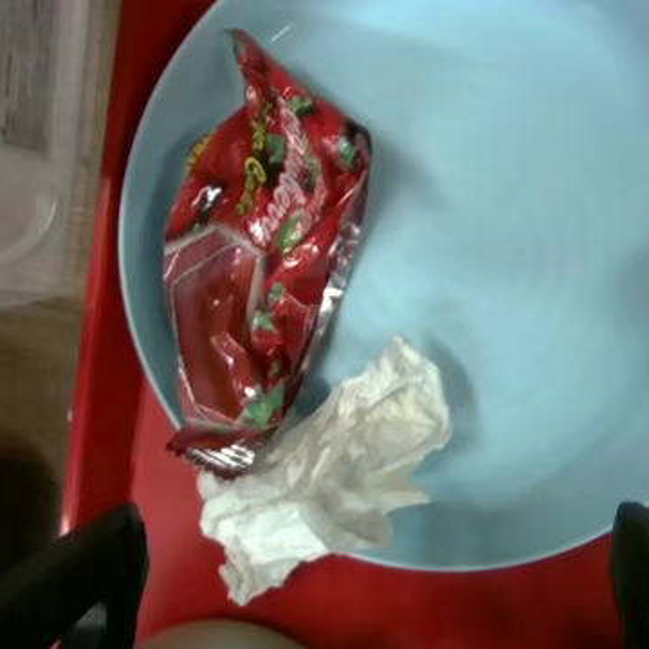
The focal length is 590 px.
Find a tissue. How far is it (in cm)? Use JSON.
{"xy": [300, 512], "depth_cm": 15.7}
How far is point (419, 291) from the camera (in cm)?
18.2
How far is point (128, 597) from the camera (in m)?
0.089
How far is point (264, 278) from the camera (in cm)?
17.0
